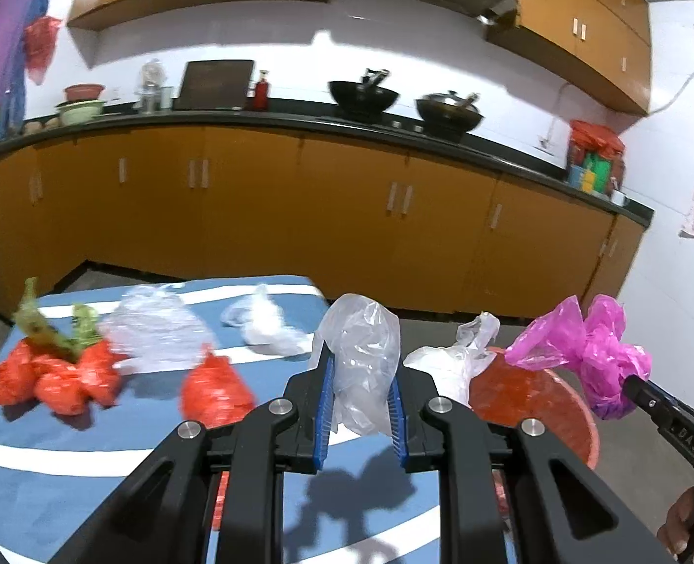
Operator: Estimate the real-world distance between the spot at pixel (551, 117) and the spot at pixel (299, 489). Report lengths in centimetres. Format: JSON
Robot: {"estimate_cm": 210.0}
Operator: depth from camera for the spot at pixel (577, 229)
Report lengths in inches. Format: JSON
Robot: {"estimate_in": 44.1}
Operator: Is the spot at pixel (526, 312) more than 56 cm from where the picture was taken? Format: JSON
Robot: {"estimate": true}
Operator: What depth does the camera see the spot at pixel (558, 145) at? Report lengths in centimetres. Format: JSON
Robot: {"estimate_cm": 143.5}
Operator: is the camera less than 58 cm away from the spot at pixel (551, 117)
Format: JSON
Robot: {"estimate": false}
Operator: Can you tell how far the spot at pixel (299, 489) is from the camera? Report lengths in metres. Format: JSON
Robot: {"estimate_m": 0.217}
